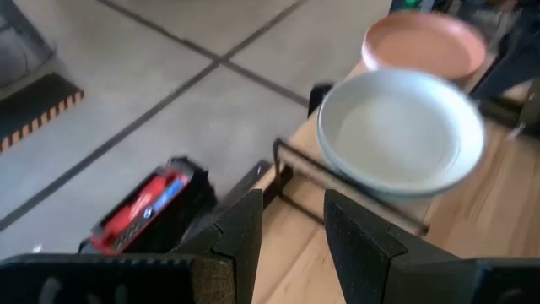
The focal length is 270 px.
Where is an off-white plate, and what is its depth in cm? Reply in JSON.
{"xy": [400, 123], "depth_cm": 37.8}
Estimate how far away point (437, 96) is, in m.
0.381
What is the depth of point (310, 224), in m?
0.478
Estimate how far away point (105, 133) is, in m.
1.823
